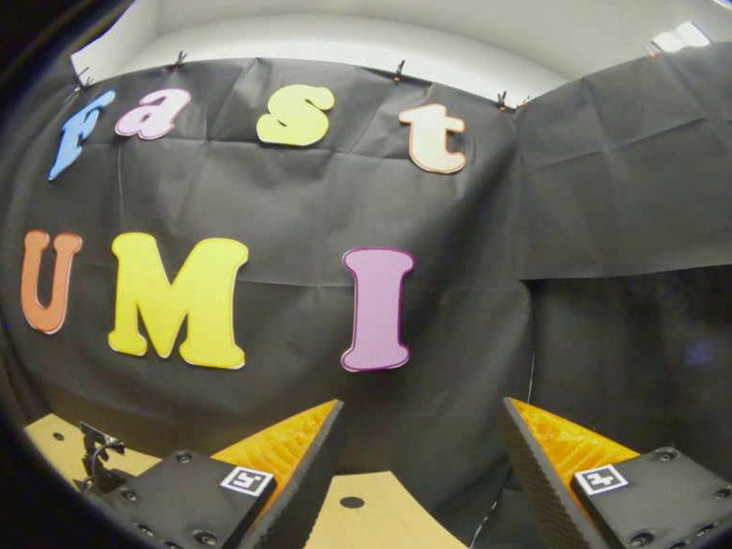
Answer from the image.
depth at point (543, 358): 30.9 inches
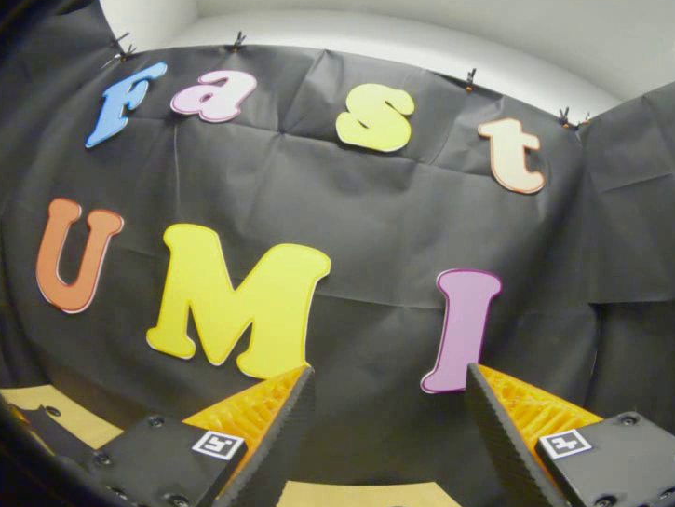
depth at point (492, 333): 26.0 inches
